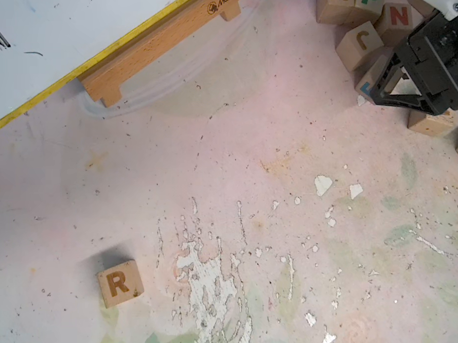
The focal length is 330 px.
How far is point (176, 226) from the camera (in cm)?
32.3
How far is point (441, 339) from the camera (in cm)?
32.8
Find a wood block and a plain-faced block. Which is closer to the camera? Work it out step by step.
Wood block: pixel (121, 283), depth: about 28.6 cm
Plain-faced block: pixel (361, 43), depth: about 33.7 cm
Comparison: 28.6 < 33.7
Closer: wood block
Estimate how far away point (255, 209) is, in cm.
33.2
